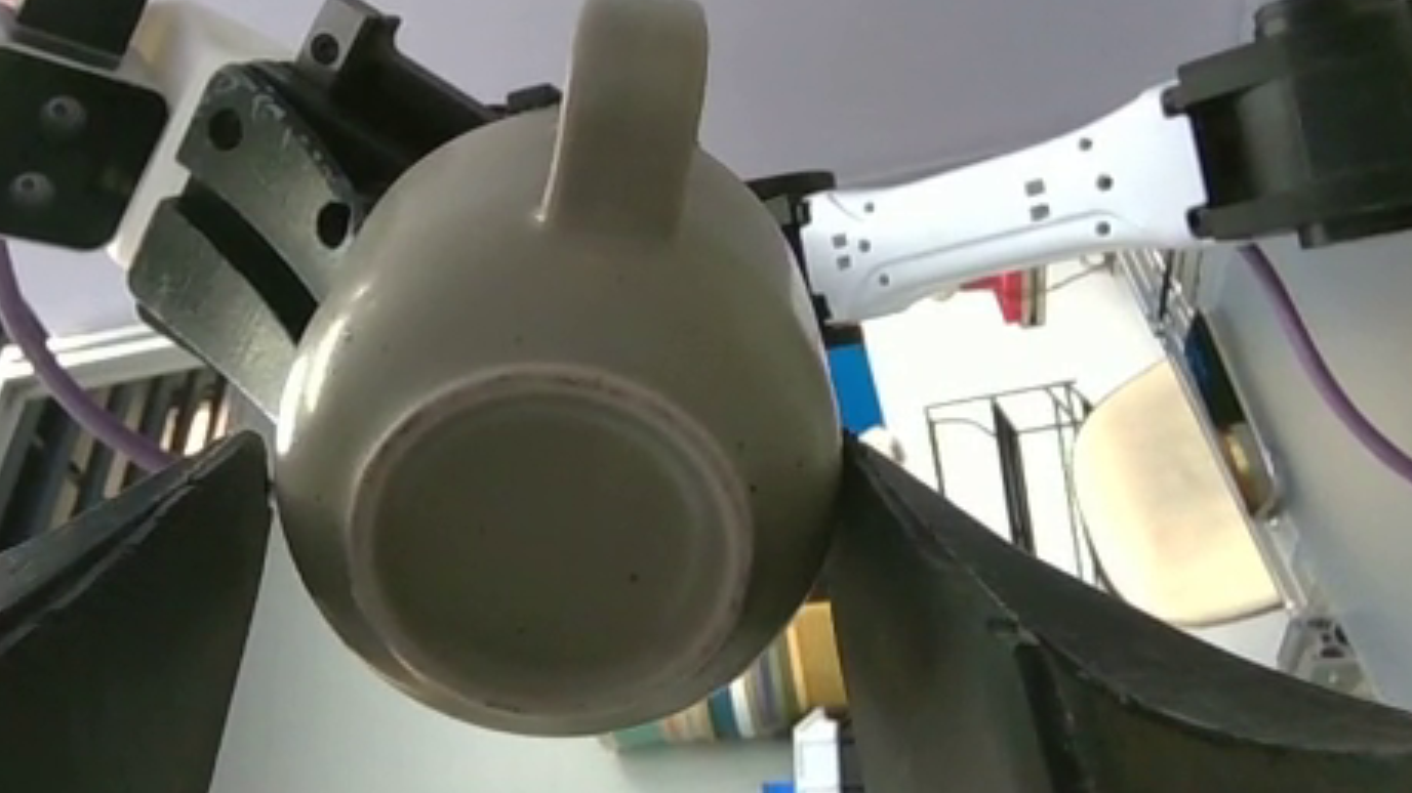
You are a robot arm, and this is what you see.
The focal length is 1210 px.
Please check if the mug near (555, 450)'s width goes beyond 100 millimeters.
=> No
